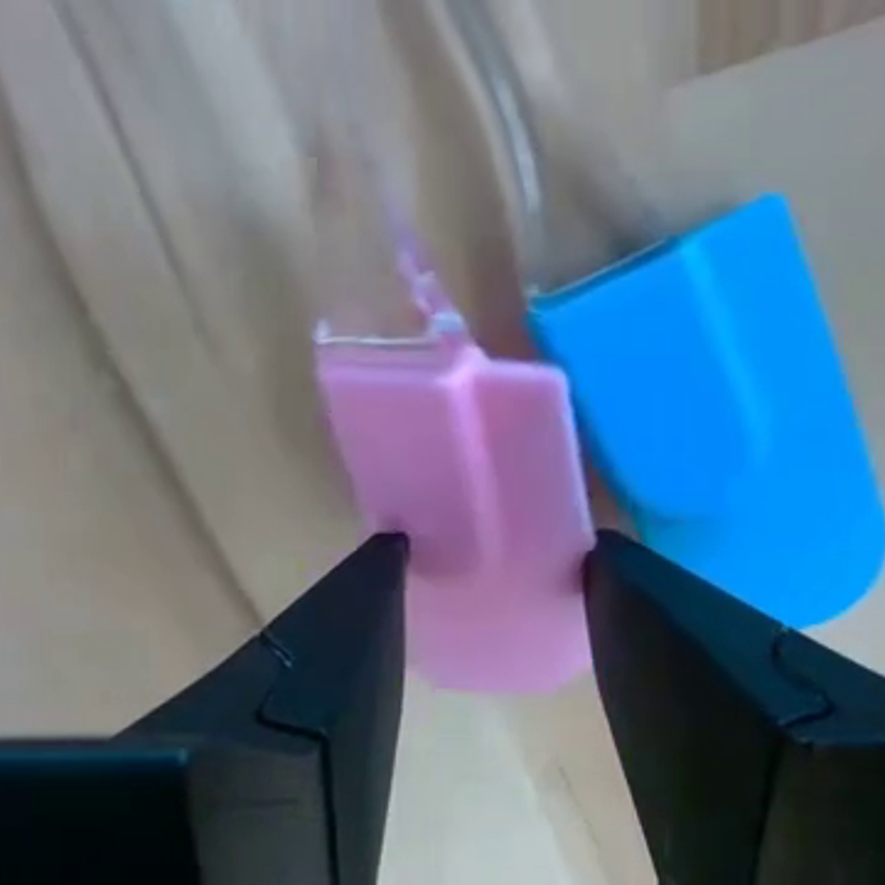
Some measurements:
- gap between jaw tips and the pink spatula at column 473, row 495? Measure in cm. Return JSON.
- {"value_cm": 1.5}
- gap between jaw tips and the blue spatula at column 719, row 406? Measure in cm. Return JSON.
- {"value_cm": 3.5}
